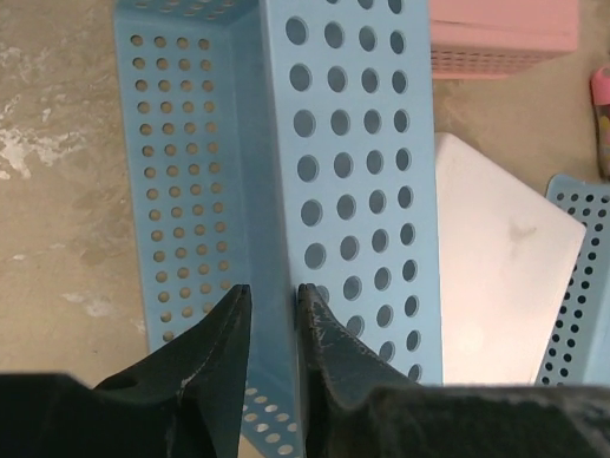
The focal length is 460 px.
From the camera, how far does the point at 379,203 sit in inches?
6.86

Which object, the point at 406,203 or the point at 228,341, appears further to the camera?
the point at 406,203

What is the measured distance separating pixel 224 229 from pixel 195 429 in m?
0.290

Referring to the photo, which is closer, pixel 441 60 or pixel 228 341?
pixel 228 341

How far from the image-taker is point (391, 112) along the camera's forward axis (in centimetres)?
17.1

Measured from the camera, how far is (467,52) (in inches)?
13.86

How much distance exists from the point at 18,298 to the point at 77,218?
0.062 metres

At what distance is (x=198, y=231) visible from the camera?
13.41 inches

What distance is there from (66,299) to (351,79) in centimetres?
24.9

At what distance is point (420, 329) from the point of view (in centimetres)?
19.0

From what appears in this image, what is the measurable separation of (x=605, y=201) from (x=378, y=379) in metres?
0.529

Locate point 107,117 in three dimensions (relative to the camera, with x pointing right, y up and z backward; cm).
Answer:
(-13.3, 7.5, -30.4)

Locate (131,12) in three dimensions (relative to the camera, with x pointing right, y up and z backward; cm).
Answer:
(-11.5, 14.4, -29.7)

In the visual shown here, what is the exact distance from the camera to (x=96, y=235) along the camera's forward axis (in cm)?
30.9

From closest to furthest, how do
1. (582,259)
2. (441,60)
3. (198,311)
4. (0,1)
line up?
1. (0,1)
2. (198,311)
3. (441,60)
4. (582,259)

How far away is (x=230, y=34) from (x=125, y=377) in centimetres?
30.1

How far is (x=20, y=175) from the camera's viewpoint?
285 millimetres

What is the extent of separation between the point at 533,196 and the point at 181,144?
0.284 meters

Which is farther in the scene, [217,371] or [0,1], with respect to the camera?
[0,1]

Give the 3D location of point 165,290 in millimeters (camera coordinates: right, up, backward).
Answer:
(-100, -44, -329)

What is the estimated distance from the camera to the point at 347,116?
0.160 metres

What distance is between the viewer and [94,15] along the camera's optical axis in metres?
0.294

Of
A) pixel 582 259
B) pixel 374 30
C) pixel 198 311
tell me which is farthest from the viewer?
pixel 582 259
